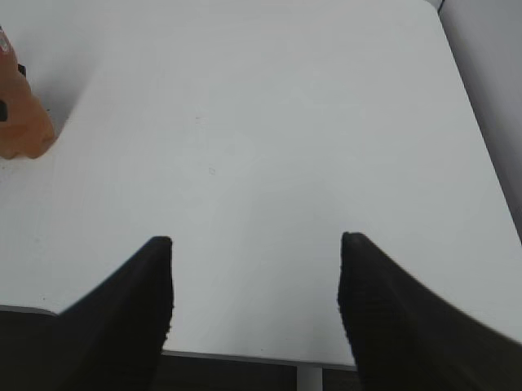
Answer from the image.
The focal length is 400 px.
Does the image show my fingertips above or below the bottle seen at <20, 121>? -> below
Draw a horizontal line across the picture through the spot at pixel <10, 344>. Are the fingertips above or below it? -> above
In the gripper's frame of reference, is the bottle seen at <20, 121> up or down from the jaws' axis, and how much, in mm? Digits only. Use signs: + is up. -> -35
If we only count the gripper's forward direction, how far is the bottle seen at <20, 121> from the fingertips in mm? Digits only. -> 281
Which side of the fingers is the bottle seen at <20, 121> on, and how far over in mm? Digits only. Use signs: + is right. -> -223
